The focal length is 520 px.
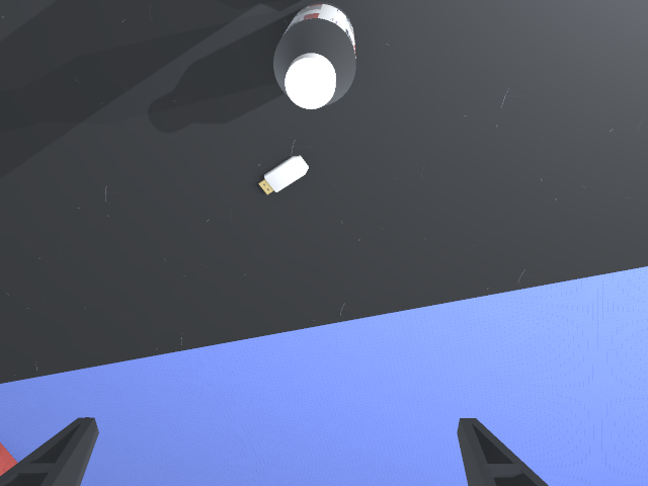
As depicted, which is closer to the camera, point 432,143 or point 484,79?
point 484,79

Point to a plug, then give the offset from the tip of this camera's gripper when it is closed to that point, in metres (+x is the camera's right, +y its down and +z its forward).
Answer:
(284, 174), offset (-0.028, -0.107, 0.381)

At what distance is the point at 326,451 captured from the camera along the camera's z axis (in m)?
1.790

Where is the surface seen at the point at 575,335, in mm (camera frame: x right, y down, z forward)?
(717, 264, 1492)

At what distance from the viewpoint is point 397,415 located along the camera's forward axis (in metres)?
1.688

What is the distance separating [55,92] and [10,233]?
17.3 cm

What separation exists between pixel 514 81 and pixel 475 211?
0.128 m

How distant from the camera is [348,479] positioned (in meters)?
1.864

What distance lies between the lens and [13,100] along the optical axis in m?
0.482

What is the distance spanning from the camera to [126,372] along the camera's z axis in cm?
163.5

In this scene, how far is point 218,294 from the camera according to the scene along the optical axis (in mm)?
586

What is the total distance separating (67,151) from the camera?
505 mm

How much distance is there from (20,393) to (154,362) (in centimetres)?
48.8

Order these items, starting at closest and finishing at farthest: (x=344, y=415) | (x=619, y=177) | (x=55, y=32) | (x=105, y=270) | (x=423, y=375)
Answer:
(x=55, y=32), (x=619, y=177), (x=105, y=270), (x=423, y=375), (x=344, y=415)

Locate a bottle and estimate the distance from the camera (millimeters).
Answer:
(317, 56), 307 millimeters

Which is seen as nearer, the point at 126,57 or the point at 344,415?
the point at 126,57

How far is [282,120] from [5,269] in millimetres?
359

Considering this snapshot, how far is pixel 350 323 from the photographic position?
1501mm

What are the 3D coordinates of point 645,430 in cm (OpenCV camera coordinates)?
(103.1, 60.2, 167.9)
